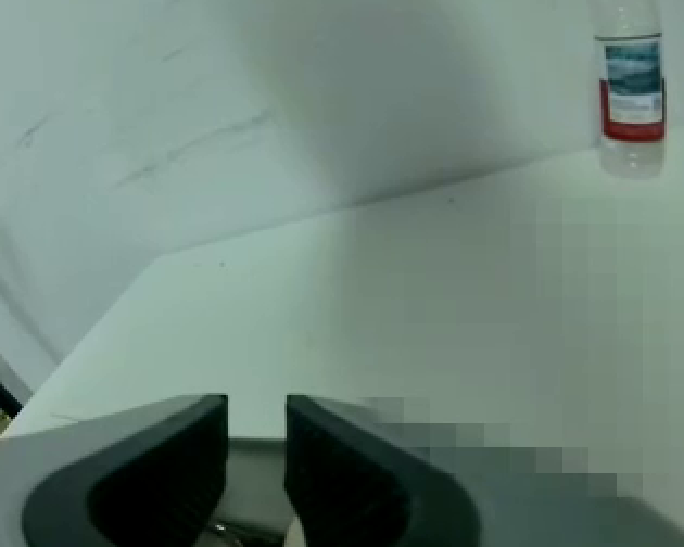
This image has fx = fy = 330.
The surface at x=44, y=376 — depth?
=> Looks like 881 millimetres.
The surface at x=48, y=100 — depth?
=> Looks like 336 millimetres.
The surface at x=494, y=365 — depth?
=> Looks like 210 millimetres.
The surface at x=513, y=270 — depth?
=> Looks like 264 millimetres.
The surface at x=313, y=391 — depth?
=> Looks like 229 millimetres.
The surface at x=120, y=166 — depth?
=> Looks like 402 millimetres.
